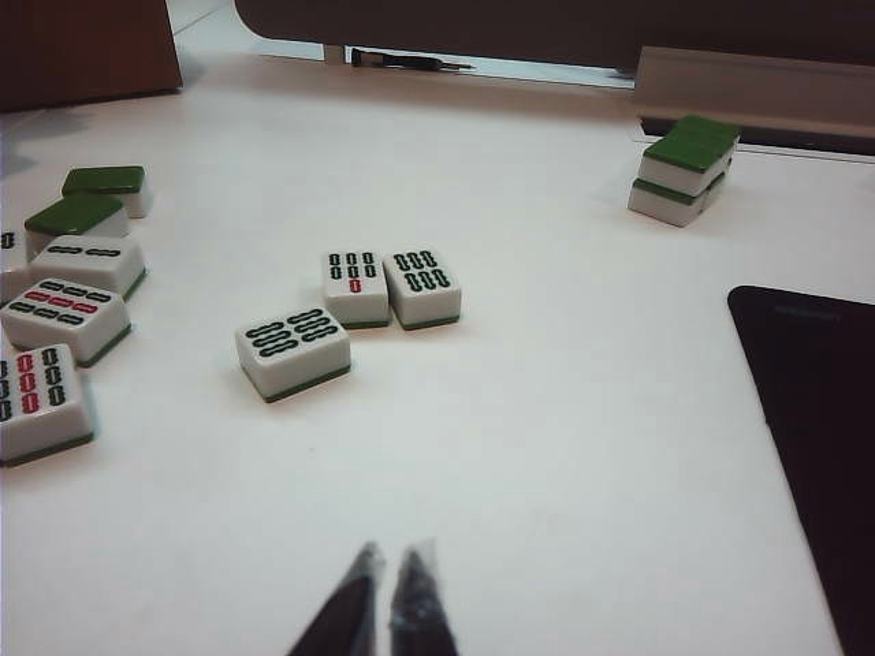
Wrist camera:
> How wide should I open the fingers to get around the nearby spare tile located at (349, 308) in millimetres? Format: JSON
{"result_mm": 33}
